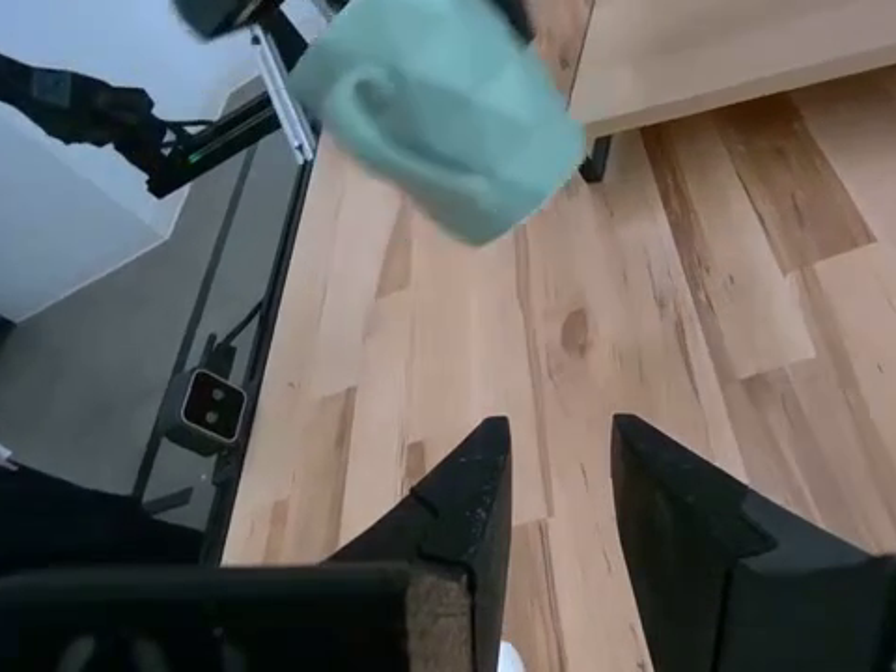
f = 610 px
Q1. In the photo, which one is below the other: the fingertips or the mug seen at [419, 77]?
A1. The fingertips appear below the mug seen at [419, 77] in the photo.

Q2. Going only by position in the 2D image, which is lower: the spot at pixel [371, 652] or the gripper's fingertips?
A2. The spot at pixel [371, 652] is lower in the 2D image.

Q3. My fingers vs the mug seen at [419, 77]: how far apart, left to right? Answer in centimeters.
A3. 4.2 cm to the left or so.

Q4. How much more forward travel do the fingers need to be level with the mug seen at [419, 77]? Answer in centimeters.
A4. Around 13.0 cm to go.

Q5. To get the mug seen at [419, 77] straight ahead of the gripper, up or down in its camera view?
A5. Move up in the image.

